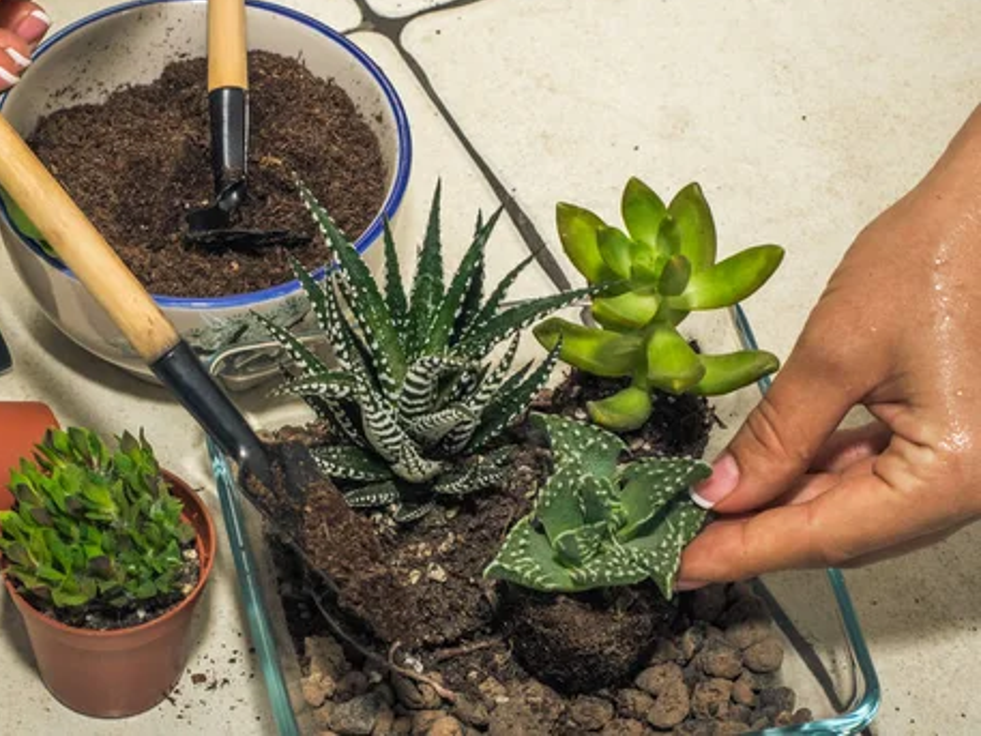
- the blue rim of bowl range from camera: 62.3 centimetres
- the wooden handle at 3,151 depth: 58.0 centimetres
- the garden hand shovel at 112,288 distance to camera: 57.2 centimetres
